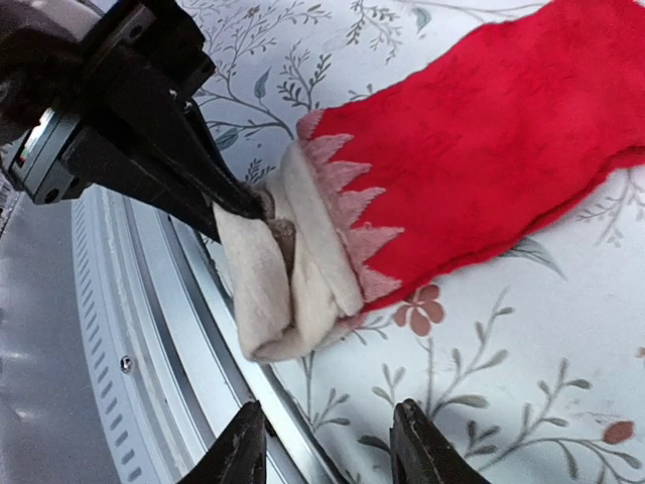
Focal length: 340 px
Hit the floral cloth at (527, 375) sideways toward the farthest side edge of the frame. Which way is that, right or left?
Left
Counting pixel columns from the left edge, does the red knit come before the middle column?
No
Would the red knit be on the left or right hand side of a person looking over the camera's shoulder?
Right
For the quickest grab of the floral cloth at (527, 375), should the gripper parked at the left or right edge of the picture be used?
Right
